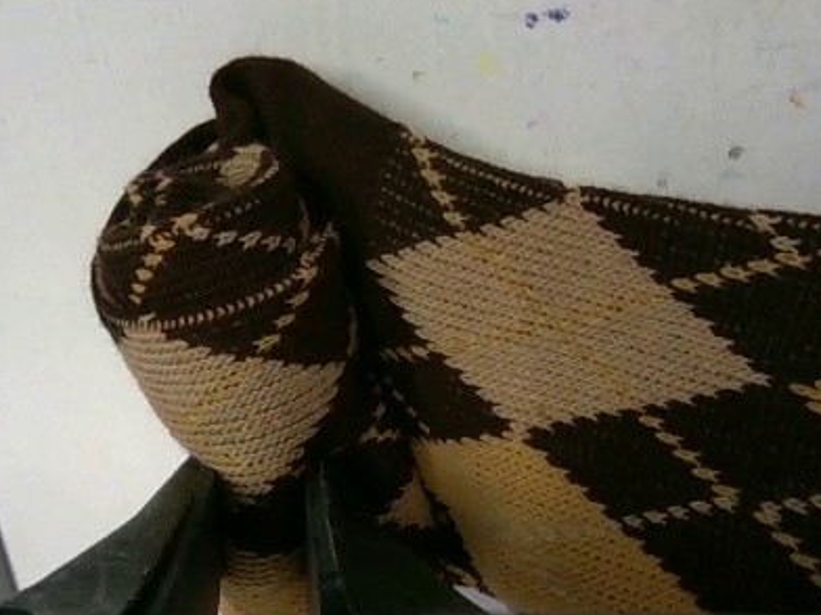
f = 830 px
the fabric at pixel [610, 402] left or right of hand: Right
